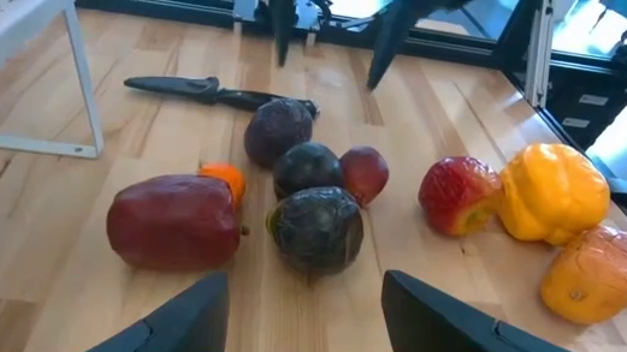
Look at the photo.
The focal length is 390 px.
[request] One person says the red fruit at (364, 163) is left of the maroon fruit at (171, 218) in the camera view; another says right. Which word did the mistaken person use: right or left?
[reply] Left.
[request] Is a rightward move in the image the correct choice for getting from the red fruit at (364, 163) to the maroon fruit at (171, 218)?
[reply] No.
